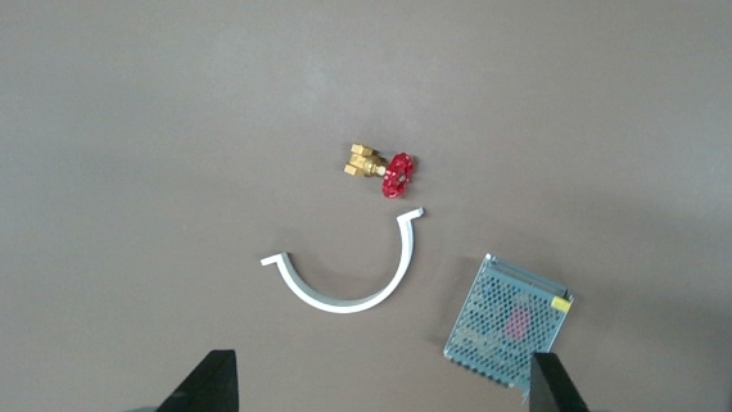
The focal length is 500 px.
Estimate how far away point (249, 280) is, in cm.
61.2
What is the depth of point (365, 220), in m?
0.584
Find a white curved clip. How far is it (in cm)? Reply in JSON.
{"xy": [343, 307], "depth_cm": 57.6}
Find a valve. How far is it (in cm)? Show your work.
Location: (366, 163)
Endpoints: (348, 159), (409, 179)
Span in the image = √((409 − 348)² + (179 − 159)²) = 64 px
Actual span ≈ 7.2 cm
Distance from the camera = focal length × actual span / span in the image = 500 × 7.2 / 64 = 56.2 cm
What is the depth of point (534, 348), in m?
0.528
